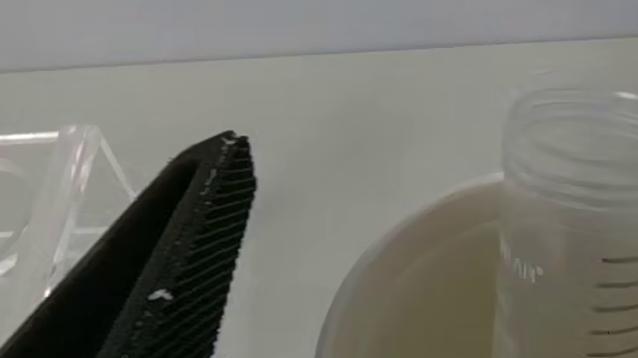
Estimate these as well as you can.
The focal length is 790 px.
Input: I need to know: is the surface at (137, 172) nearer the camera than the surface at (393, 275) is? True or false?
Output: False.
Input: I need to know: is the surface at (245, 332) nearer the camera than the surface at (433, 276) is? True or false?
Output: False.
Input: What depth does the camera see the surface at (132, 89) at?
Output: 0.303 metres.
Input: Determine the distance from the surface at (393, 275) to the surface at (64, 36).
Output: 0.209 metres.
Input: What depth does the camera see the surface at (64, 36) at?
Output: 0.302 metres.
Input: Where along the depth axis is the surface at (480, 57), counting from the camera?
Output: 0.289 metres.
